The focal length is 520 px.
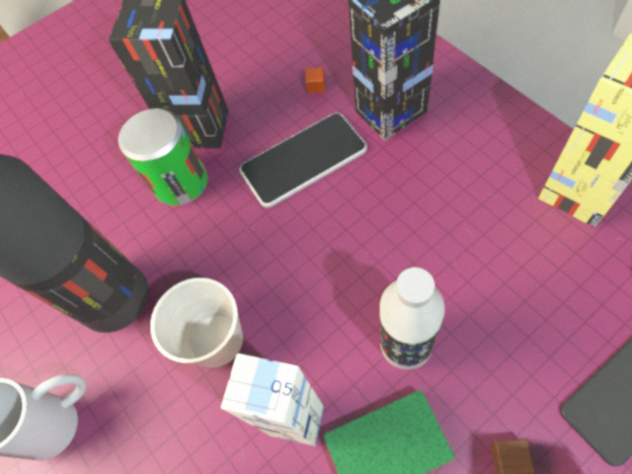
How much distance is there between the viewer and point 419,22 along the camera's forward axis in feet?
1.83

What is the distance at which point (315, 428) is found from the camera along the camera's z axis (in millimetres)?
519

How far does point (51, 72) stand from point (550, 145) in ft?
2.44

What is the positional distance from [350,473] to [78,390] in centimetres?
29.5

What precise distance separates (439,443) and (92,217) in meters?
0.51

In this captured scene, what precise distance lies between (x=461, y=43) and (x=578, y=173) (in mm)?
1239

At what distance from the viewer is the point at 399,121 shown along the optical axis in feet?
2.25

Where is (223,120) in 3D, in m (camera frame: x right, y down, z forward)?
(-0.128, -0.161, 0.731)

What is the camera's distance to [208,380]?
58.2 cm

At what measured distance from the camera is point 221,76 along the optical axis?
78.5cm

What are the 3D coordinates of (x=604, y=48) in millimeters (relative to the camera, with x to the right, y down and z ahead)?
(891, -580, 1582)

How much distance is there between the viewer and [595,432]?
505 millimetres

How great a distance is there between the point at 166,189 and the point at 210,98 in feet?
0.43

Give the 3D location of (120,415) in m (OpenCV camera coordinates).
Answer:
(-0.212, 0.194, 0.576)

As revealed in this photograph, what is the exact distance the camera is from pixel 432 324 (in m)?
0.45

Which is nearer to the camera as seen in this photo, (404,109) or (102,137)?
(404,109)

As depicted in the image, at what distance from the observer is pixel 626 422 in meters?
0.51

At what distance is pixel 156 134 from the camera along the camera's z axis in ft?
1.99

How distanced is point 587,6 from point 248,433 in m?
1.75
